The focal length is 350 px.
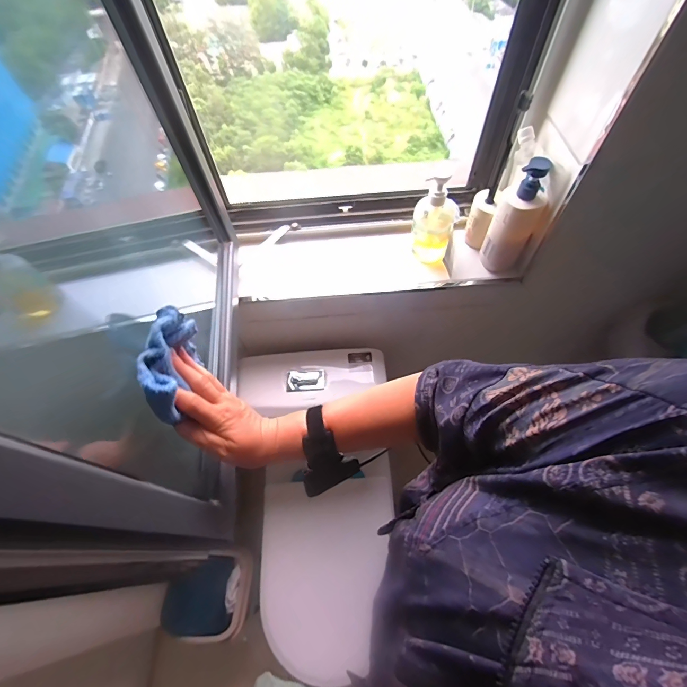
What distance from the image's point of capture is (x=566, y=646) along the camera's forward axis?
15.9cm

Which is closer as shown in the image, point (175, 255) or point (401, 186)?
point (175, 255)

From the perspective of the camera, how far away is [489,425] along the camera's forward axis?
29.0 cm

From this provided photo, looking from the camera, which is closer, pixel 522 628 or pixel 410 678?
pixel 522 628

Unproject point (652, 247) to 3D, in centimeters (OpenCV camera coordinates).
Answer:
(53.9, -16.8, 61.4)

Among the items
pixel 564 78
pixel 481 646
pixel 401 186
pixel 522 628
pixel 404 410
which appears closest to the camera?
pixel 522 628

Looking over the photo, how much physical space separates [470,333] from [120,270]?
0.835 m

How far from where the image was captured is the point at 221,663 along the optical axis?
1.119 m

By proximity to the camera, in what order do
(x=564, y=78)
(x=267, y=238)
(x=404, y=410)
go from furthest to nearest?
(x=267, y=238) > (x=564, y=78) > (x=404, y=410)

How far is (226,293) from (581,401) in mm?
539

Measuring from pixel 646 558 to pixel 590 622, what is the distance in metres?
0.040

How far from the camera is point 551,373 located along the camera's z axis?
0.263 meters

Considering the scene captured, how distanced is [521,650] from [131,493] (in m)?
0.260

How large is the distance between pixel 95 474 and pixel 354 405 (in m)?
0.246

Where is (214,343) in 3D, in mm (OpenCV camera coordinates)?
(-209, 0, 571)

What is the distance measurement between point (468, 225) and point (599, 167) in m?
0.230

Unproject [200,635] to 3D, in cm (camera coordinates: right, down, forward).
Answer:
(-36.9, 75.6, 90.9)

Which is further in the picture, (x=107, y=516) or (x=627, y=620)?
(x=107, y=516)

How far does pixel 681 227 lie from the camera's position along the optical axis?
1.815ft

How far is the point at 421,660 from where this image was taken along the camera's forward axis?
0.792 feet

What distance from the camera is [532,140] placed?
23.37 inches

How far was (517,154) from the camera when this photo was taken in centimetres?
63.8

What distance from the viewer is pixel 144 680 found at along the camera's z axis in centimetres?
107.1
